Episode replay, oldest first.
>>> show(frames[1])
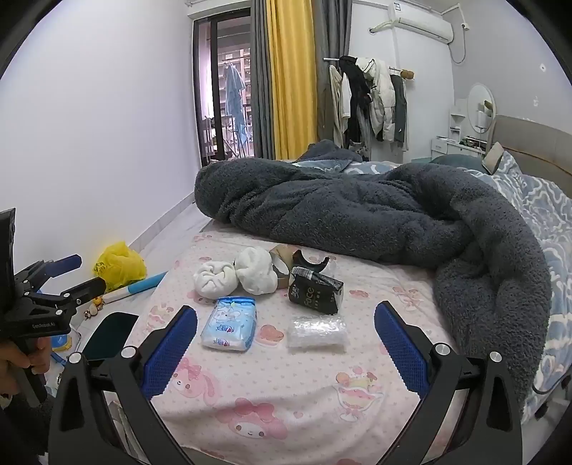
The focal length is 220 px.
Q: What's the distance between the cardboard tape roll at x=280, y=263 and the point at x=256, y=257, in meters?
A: Around 0.039 m
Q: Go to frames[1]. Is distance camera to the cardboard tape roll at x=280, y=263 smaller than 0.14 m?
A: No
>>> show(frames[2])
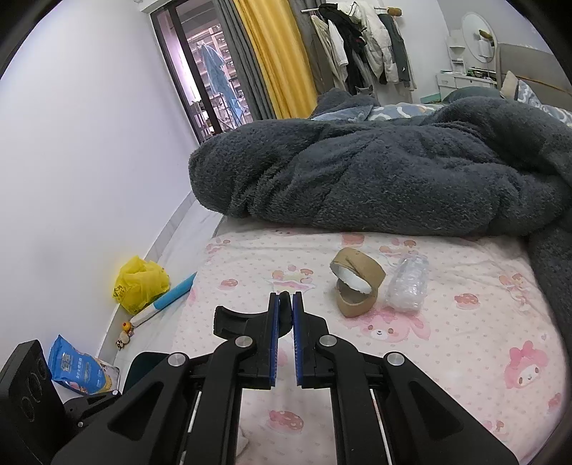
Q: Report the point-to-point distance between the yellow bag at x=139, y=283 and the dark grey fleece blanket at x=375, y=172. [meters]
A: Around 1.092 m
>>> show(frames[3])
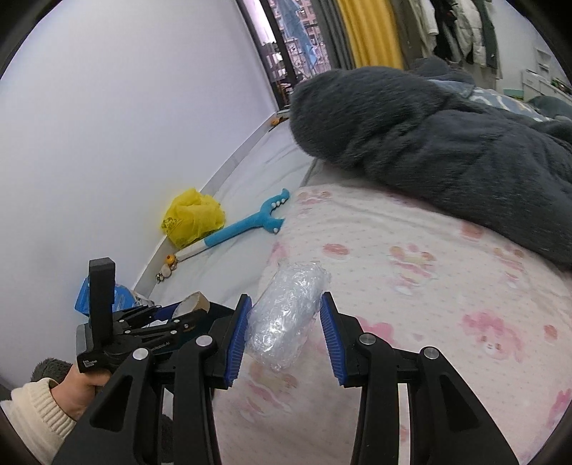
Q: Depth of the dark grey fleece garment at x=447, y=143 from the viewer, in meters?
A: Around 0.183 m
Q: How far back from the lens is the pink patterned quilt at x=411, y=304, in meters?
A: Around 0.166 m
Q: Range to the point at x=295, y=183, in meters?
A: Around 1.159 m
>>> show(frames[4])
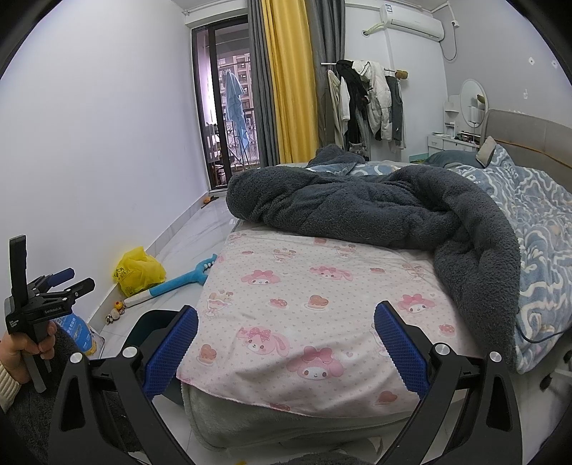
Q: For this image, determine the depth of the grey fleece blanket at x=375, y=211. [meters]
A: Around 0.466 m
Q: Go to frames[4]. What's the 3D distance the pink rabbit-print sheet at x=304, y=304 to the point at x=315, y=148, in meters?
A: Around 2.033 m
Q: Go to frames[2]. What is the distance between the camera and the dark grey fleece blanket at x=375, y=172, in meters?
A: Around 0.247 m
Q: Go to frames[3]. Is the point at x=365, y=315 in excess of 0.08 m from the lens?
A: Yes
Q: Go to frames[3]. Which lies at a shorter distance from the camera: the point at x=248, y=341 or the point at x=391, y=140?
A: The point at x=248, y=341
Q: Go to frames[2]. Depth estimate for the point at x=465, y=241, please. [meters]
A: Around 0.221 m
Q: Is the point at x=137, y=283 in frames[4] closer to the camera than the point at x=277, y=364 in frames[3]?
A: No
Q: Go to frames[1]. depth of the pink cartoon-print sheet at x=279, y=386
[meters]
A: Around 0.185 m
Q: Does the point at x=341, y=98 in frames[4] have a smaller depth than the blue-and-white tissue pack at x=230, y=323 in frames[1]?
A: No
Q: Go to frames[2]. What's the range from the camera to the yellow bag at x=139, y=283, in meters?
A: Around 0.897 m
